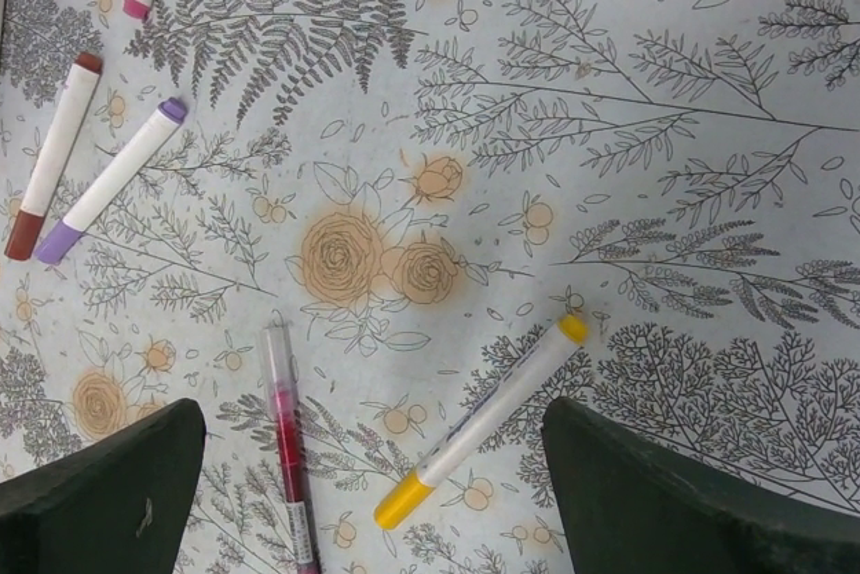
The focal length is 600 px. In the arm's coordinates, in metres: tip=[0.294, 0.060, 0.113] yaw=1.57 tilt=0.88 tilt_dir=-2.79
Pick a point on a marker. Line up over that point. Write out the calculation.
Marker: pixel (562, 337)
Going straight down, the gripper lands at: (476, 363)
Offset right in the image ≈ 0.035 m
Offset up in the image ≈ 0.012 m
Image right, in the arm's axes = (cos(yaw), sin(yaw)) = (cos(1.57), sin(1.57)) = (0.001, 1.000)
Image up, in the arm's axes = (-sin(yaw), cos(yaw)) = (-1.000, 0.001)
Move = offset right × image right + offset up × image up = 0.035 × (0.001, 1.000) + 0.012 × (-1.000, 0.001) = (-0.012, 0.035) m
Target = tip + move = (0.294, 0.060) + (-0.012, 0.035) = (0.282, 0.095) m
Distance to move = √((-0.012)² + 0.035²) = 0.037 m
Lined up already (within 0.02 m)? 0.037 ≥ 0.02, so no
